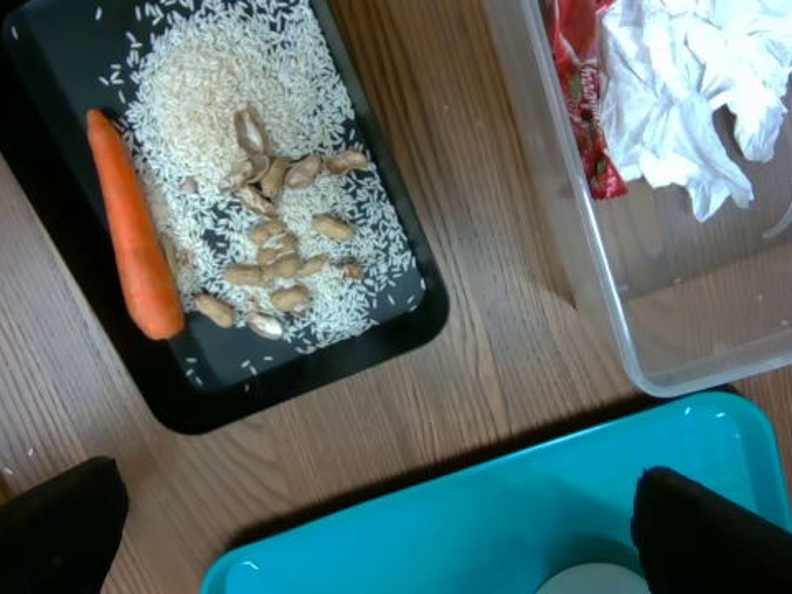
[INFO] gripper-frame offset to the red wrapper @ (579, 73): Right: 10.1 cm, up: 5.6 cm, forward: 22.3 cm
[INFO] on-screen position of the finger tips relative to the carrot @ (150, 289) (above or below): Below
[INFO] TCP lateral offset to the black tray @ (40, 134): Left: 19.5 cm
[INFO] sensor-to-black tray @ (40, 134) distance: 30.2 cm
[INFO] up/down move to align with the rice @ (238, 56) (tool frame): Up: 6.3 cm
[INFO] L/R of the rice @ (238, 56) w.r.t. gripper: Left
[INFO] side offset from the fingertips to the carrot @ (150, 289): Left: 13.3 cm
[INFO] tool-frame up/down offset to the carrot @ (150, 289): Down: 5.9 cm
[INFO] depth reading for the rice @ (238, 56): 29.7 cm
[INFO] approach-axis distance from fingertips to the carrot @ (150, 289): 20.9 cm
